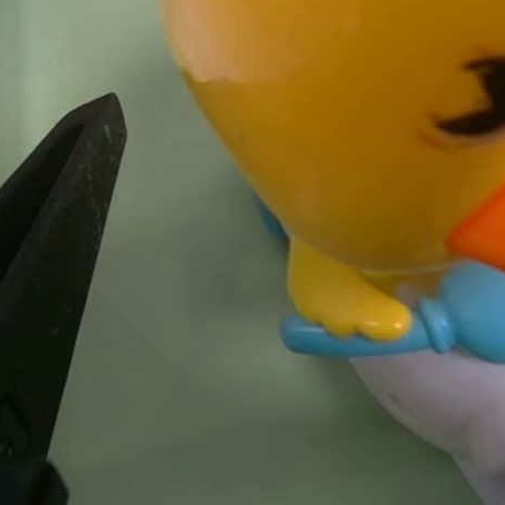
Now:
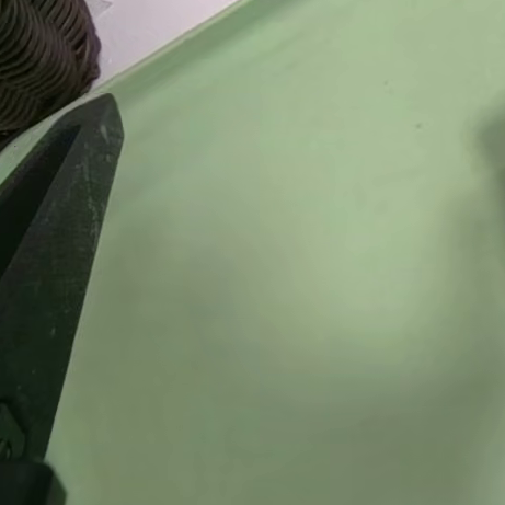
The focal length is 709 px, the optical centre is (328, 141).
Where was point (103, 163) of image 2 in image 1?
on the gripper
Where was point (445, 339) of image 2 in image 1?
out of view
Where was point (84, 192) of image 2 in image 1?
on the gripper
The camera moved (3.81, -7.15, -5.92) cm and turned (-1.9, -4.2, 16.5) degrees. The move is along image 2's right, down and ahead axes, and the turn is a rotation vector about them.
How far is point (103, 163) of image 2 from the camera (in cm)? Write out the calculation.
In image 1: it moves with the camera, so can't triangulate
Depth by eye ~ 11.3 cm
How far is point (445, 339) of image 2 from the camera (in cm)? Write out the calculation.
In image 1: out of view, so can't triangulate
Depth by eye ~ 20.1 cm
